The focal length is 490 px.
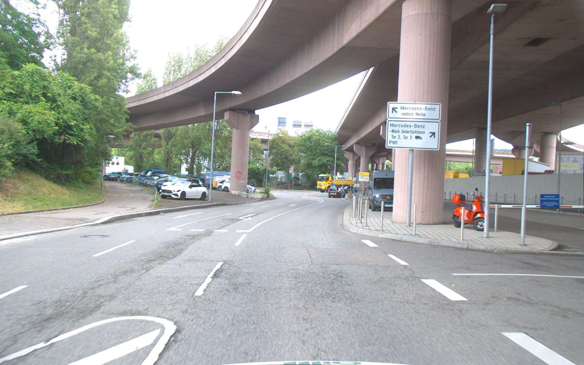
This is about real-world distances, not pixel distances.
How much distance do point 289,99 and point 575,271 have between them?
40557 millimetres

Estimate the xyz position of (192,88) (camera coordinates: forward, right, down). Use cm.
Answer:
(5695, -1214, -1004)

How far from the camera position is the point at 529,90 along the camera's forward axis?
2090 inches

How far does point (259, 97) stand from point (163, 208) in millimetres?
22726

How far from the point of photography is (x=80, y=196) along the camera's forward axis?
2624cm

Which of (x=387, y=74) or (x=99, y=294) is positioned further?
(x=387, y=74)

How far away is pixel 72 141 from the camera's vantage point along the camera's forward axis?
2505 cm

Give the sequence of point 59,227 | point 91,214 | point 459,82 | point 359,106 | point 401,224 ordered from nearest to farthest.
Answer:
1. point 59,227
2. point 401,224
3. point 91,214
4. point 459,82
5. point 359,106

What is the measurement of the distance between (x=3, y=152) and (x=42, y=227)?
18.5ft

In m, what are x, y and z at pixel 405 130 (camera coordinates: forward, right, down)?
(17.96, 3.98, -1.70)

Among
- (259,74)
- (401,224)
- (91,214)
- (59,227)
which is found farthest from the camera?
(259,74)

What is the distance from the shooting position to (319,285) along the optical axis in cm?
768

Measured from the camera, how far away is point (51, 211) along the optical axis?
20843 mm

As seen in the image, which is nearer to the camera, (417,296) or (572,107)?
(417,296)

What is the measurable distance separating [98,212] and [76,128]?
18.9 feet

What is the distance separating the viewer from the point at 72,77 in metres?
26.4

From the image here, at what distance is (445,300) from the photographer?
22.3ft

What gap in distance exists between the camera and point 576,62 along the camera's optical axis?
4084 centimetres

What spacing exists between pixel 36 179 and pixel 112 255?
16.2 m

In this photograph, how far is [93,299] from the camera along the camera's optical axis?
6.61 meters

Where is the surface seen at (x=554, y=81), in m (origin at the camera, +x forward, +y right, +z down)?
(47.81, 25.03, -9.12)

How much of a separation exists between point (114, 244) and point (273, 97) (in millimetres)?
36405

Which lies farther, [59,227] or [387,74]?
[387,74]
